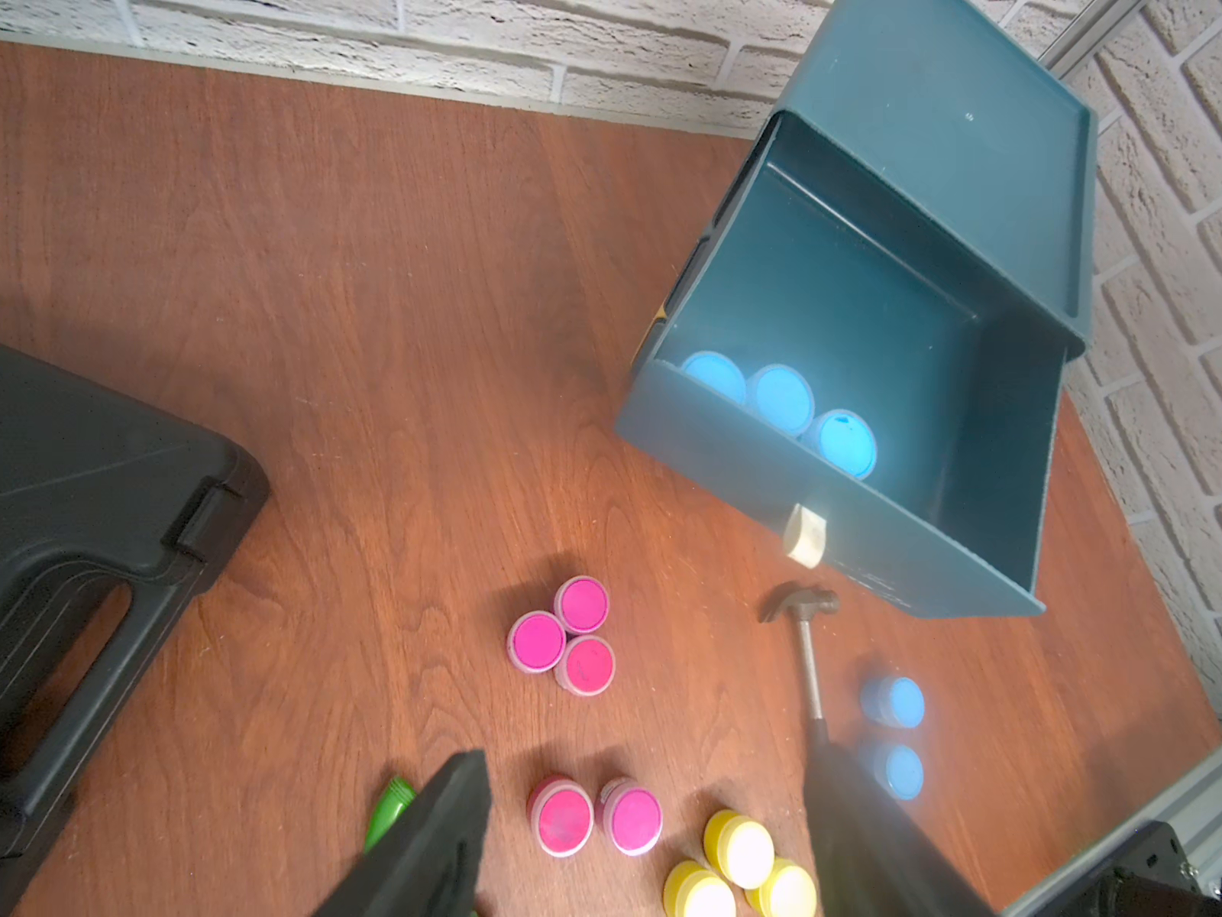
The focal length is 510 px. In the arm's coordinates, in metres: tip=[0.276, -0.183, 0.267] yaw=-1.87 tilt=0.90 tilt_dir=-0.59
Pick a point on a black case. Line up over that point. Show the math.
Black case: at (85, 494)
Going straight down, the gripper lands at: (513, 711)
Offset right in the image ~ -0.203 m
Offset up in the image ~ 0.089 m
Image right, in the arm's axes = (cos(yaw), sin(yaw)) = (cos(-1.87), sin(-1.87)) = (-0.295, -0.956)
Image up, in the arm's axes = (-sin(yaw), cos(yaw)) = (0.956, -0.295)
Move = offset right * image right + offset up * image up = -0.203 * (-0.295, -0.956) + 0.089 * (0.956, -0.295) = (0.145, 0.168) m
New position = tip + move = (0.276, -0.183) + (0.145, 0.168) = (0.421, -0.015) m
Length of the move = sqrt(0.145**2 + 0.168**2) = 0.222 m
Already lined up (within 0.02 m)? 0.222 >= 0.02, so no
